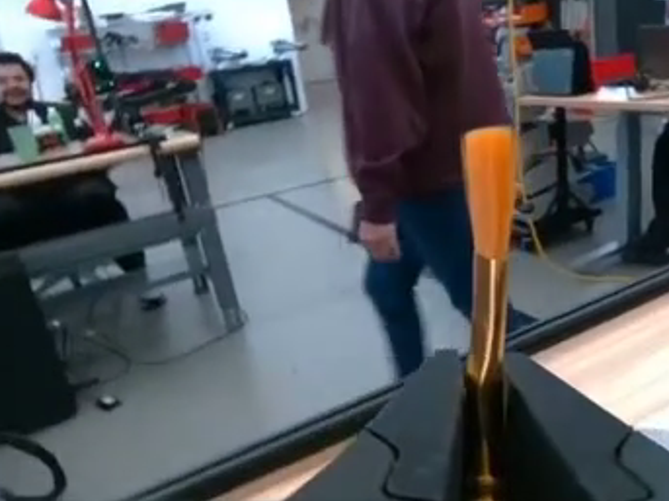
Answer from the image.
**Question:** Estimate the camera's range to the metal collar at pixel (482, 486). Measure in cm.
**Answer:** 8.6 centimetres or so.

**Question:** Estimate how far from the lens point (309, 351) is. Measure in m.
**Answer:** Depth: 2.520 metres.

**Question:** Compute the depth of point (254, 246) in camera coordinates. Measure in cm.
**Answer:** Point (254, 246) sits about 394.5 centimetres away.

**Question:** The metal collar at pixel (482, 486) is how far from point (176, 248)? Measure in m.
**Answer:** The distance is about 3.532 metres.

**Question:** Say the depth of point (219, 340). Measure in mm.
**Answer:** That's 2790 millimetres.

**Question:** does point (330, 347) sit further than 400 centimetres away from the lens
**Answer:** no

